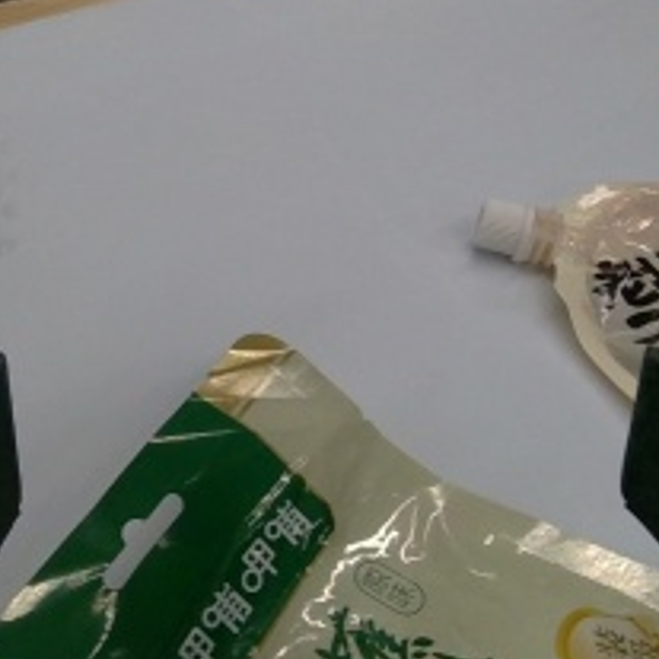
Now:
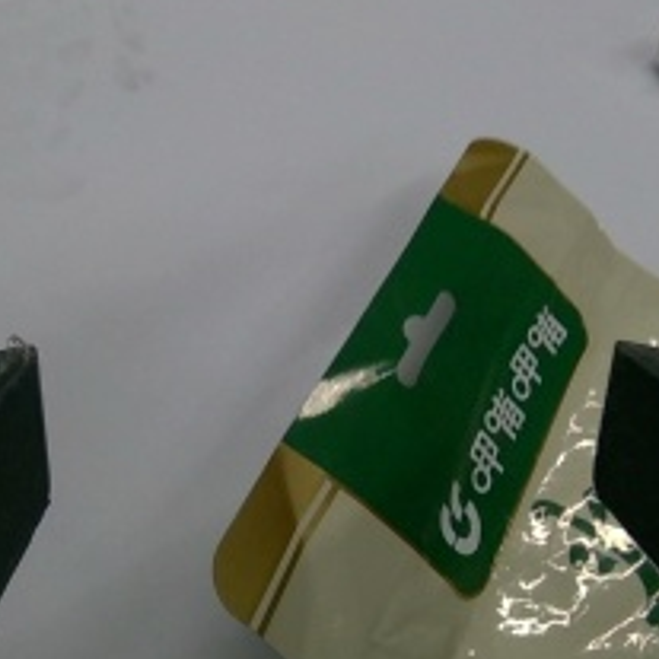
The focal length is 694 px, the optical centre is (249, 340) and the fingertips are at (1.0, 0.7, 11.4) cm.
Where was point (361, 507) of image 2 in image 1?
out of view
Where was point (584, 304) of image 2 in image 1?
[333, 495]
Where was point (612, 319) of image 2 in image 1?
[363, 508]
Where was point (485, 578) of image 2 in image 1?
out of view
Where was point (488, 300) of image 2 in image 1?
[222, 499]
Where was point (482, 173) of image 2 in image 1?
[241, 370]
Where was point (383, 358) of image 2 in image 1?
[94, 562]
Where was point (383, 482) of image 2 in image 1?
out of view
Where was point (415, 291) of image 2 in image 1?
[141, 494]
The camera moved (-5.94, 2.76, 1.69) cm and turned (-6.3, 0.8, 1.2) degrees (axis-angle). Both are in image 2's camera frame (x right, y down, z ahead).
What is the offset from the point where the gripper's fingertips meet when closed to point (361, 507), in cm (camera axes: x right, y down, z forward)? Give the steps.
Match in image 1: out of view, so can't triangulate
Depth ≈ 12.0 cm
Right of the camera = (x − centre x) × depth / focal length = (361 − 249) × 12.0 / 694 = 1.9 cm
Down from the camera = (y − centre y) × depth / focal length = (507 − 340) × 12.0 / 694 = 2.9 cm
Offset = (right, down, depth) − fingertips = (1.9, 2.9, 12.0) − (1.0, 0.7, 11.4) = (0.9, 2.2, 0.6) cm
Would the fingertips close on that exact spot? no
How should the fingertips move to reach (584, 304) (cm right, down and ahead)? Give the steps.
Match in image 1: (333, 495)
Lens distortion: small
Without the rotation = (333, 495) rotated by (6.3, -0.8, -1.2) degrees = (324, 415)
Parallax in x = 324 − 584 = -260 px
Pixels from centre = 324 − 249 = 75 px
Depth = (focal length × move right − pixels from centre × move ahead) / parallax = (694 × (-5.94) − 75 × 1.69) / (-260) = (-4122.36 − 126.75) / (-260) = -4249.11 / (-260) = 16.3 cm
Right of the camera = (x − centre x) × depth / focal length = (584 − 249) × 16.3 / 694 = 7.9 cm
Down from the camera = (y − centre y) × depth / focal length = (304 − 340) × 16.3 / 694 = -0.8 cm
Offset = (right, down, depth) − fingertips = (7.9, -0.8, 16.3) − (1.0, 0.7, 11.4) = (6.9, -1.5, 4.9) cm
Would the fingertips close on that exact spot? no
